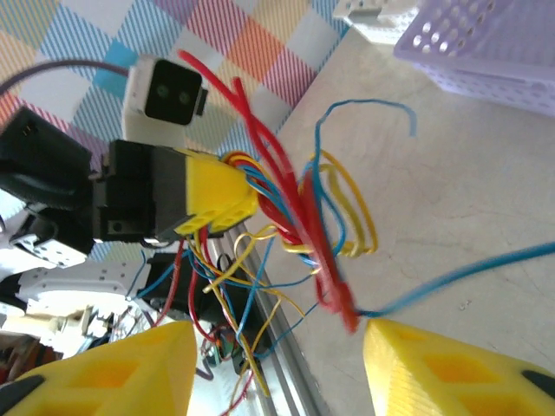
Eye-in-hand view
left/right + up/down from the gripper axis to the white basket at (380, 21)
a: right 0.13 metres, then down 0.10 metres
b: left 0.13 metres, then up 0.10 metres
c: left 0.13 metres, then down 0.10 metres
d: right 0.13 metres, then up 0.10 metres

d

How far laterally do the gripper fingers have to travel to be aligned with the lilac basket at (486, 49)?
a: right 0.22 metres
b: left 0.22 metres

a

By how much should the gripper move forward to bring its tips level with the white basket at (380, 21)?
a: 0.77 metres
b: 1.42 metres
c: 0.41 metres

c

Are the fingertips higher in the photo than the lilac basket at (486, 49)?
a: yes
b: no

b

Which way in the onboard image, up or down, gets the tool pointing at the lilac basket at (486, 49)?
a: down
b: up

b

